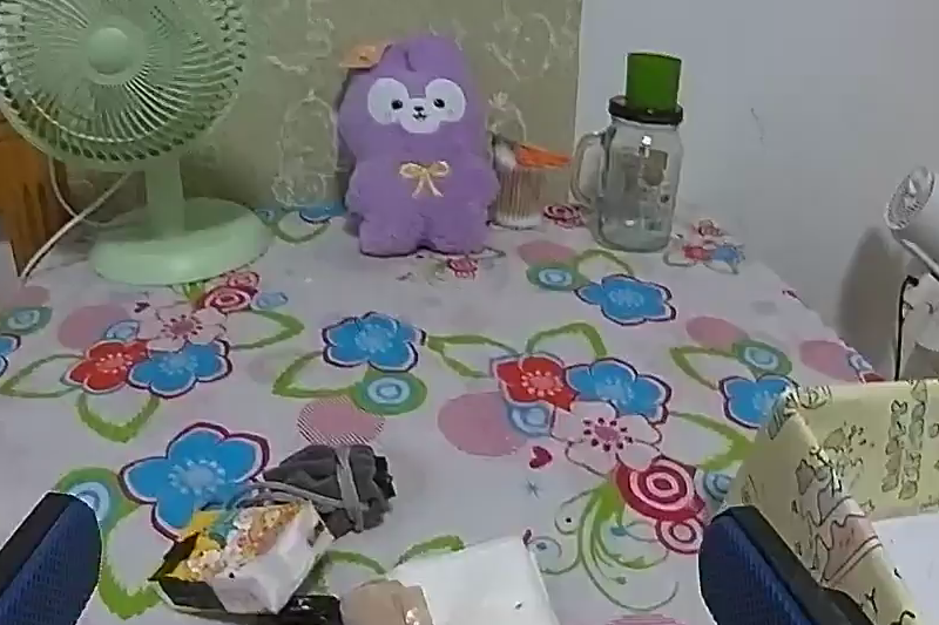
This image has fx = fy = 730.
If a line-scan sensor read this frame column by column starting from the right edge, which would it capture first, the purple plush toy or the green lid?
The green lid
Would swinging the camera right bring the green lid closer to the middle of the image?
Yes
